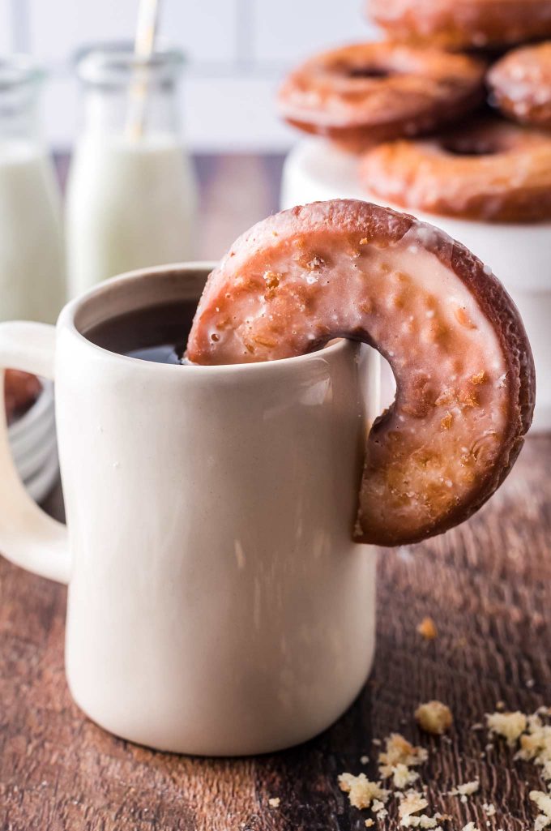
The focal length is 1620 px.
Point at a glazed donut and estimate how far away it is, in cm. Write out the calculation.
Pixel: (409, 329)
Opposite edges: (264, 222), (506, 473)
Span in the image = sqrt((506 - 264)**2 + (473 - 222)**2) = 349 px
True span ~ 9.2 cm
Depth = focal length * true span / span in the image = 1620 * 9.2 / 349 = 42.7 cm
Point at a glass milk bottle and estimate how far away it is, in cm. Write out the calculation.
Pixel: (128, 169)
Opposite edges: (121, 272), (130, 47)
Span in the image = sqrt((130 - 121)**2 + (272 - 47)**2) = 225 px
True span ~ 10.0 cm
Depth = focal length * true span / span in the image = 1620 * 10.0 / 225 = 72.0 cm
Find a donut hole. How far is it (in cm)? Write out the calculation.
Pixel: (471, 147)
Opposite edges: (442, 146), (501, 147)
Span in the image = sqrt((501 - 442)**2 + (147 - 146)**2) = 59 px
True span ~ 2.7 cm
Depth = focal length * true span / span in the image = 1620 * 2.7 / 59 = 74.1 cm
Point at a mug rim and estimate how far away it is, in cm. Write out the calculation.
Pixel: (158, 367)
Opposite edges: (66, 305), (355, 347)
Span in the image = sqrt((355 - 66)**2 + (347 - 305)**2) = 292 px
True span ~ 8.1 cm
Depth = focal length * true span / span in the image = 1620 * 8.1 / 292 = 44.9 cm
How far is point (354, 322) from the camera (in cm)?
42.8
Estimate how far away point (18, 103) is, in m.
0.677
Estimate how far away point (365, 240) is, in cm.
41.6
